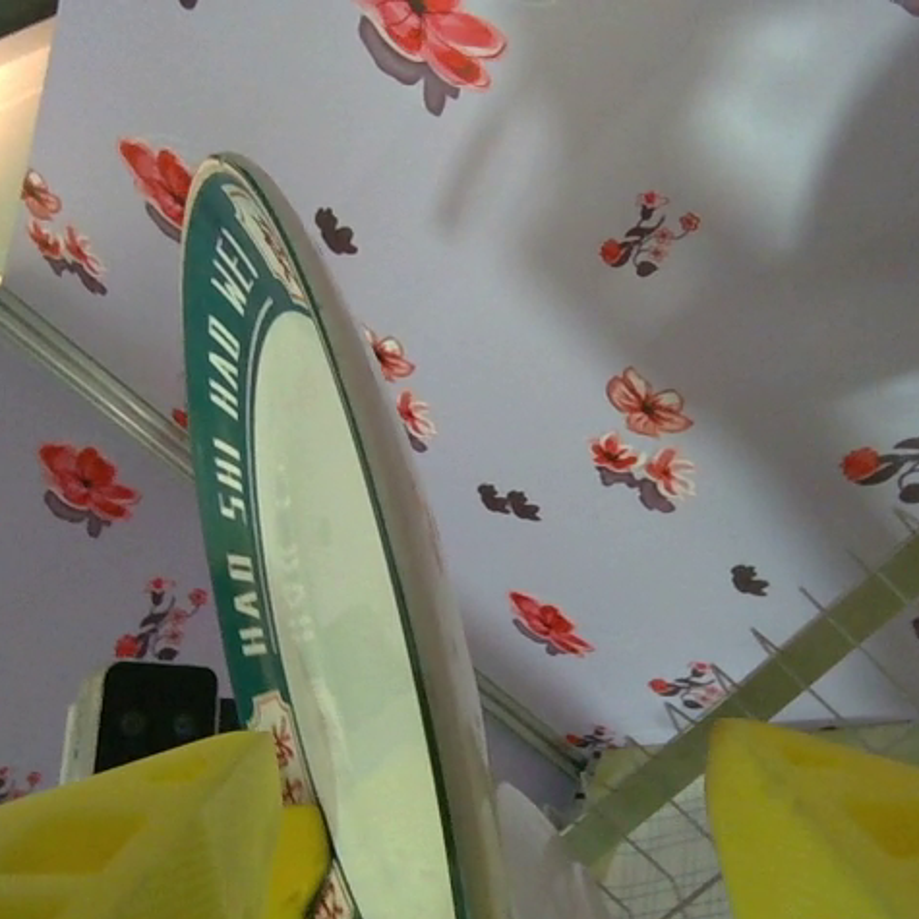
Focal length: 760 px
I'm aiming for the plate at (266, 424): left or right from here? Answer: left
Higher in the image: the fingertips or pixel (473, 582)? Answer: pixel (473, 582)
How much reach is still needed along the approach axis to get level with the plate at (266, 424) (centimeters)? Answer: 9.6
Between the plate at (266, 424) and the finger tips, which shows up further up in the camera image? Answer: the plate at (266, 424)
